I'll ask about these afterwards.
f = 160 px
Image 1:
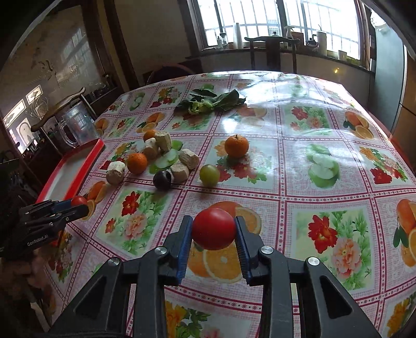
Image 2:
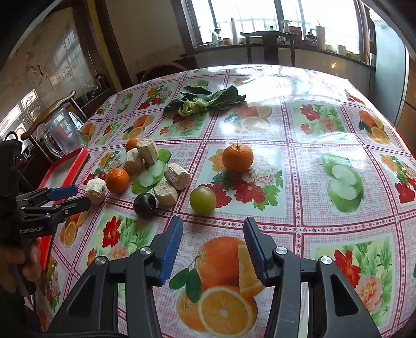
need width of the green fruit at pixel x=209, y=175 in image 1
I'd put it at 2.6 centimetres.

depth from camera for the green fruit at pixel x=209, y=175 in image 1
It's roughly 19.7 centimetres from the lens.

